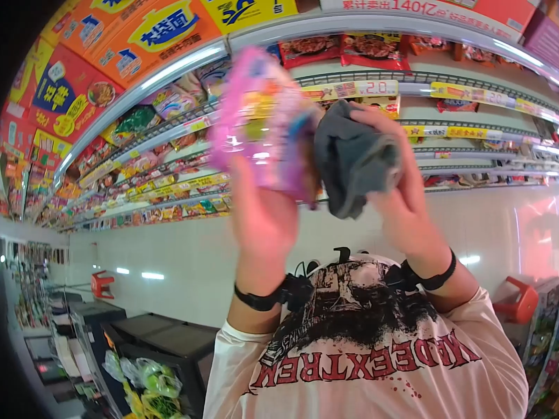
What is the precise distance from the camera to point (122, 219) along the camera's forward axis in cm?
194.3

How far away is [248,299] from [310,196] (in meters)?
0.159

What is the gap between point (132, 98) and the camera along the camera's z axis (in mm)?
391

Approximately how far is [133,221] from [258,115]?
8.062 ft

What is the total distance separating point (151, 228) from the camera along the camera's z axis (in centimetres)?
189.3

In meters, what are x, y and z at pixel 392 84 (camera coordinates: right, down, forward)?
(0.254, -0.304, 0.395)

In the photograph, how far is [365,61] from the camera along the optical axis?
0.402 metres

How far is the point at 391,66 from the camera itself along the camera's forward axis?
14.91 inches

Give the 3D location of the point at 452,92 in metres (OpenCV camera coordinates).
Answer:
(0.430, -0.316, 0.356)

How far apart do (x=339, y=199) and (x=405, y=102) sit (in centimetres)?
63.5

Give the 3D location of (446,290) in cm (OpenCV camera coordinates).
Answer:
(25.0, 12.4, 23.6)

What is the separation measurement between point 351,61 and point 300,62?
12.8 cm

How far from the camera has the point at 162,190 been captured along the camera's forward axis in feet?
3.694

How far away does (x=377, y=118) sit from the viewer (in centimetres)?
16.7

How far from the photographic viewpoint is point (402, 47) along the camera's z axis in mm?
351

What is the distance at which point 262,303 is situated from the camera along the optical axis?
27.1cm

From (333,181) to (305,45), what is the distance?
1.439 feet
